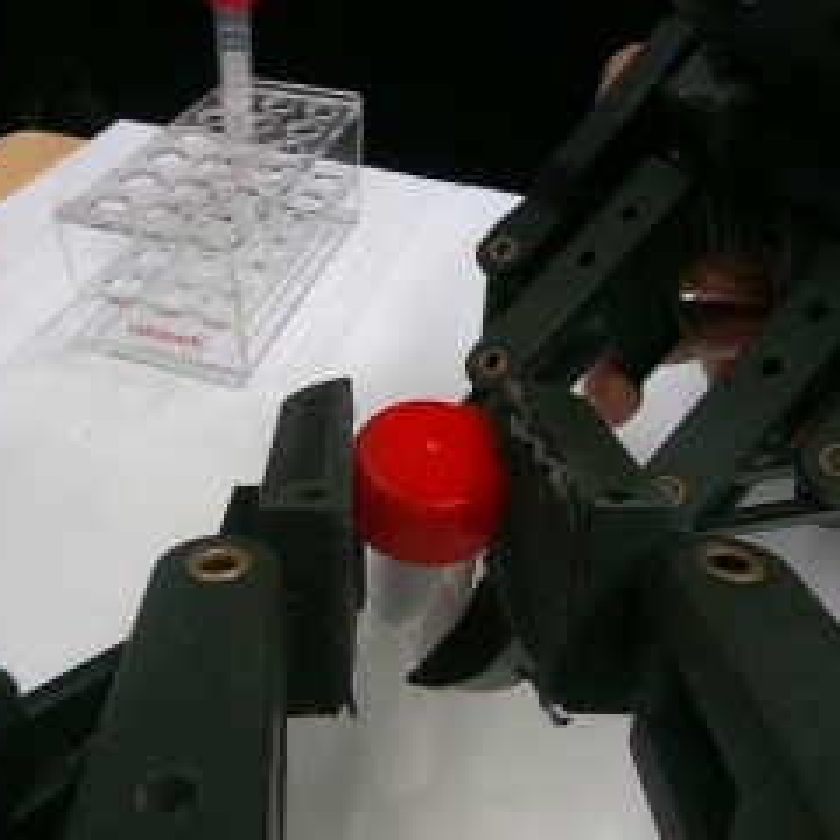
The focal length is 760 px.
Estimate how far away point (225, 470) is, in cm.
30.3
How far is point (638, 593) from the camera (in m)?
0.074
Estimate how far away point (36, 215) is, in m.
0.444
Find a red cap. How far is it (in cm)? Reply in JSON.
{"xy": [425, 467], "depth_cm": 8.3}
